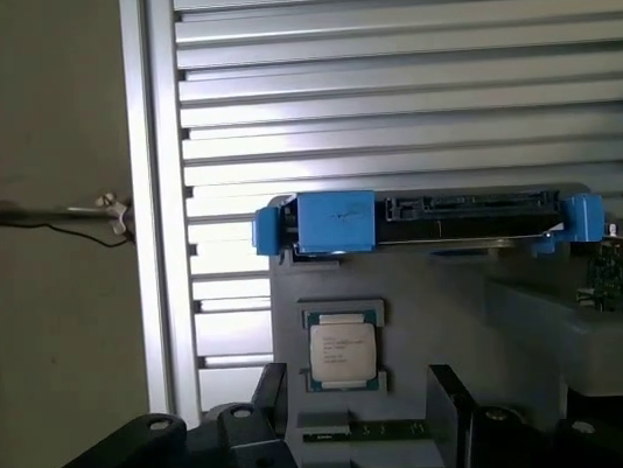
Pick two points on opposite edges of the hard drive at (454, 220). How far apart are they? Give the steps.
Physical size ≈ 11.3 cm
Edge pixels: (253, 224), (604, 218)
Size in pixels = √((604 - 253)² + (224 - 218)²) = 351 px
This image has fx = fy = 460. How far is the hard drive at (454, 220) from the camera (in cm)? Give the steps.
Depth = focal length · physical size / size in pixels = 460 · 11.3 / 351 = 14.8 cm
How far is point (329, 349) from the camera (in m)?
0.296
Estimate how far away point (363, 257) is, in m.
0.308
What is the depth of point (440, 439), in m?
0.124
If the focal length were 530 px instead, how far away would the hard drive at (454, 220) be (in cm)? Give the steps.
Depth = focal length · physical size / size in pixels = 530 · 11.3 / 351 = 17.1 cm
